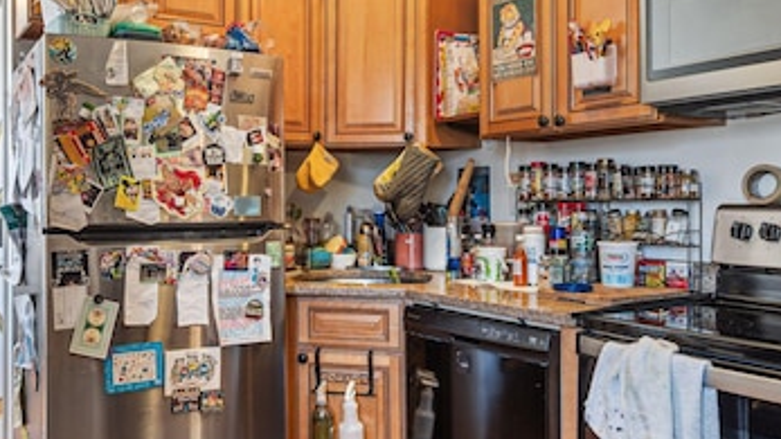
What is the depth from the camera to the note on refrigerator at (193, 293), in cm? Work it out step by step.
Opposite edges: (195, 252), (192, 326)
Real size parallel to the image plane: about 22.9 cm
Size in the image = sqrt((195 - 192)^2 + (326 - 252)^2) = 74 px
Focal length: about 730 px
Distance = focal length * real size / size in the image = 730 * 22.9 / 74 = 225.9 cm
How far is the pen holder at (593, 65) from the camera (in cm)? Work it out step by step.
Opposite edges: (570, 67), (618, 67)
Real size parallel to the image plane: about 14.2 cm
Size in the image = 618 - 570 = 48 px
Distance = focal length * real size / size in the image = 730 * 14.2 / 48 = 216.0 cm
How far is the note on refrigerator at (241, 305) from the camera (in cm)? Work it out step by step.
Opposite edges: (242, 253), (241, 345)
Real size parallel to the image plane: about 29.1 cm
Size in the image = sqrt((242 - 241)^2 + (345 - 253)^2) = 92 px
Distance = focal length * real size / size in the image = 730 * 29.1 / 92 = 230.9 cm
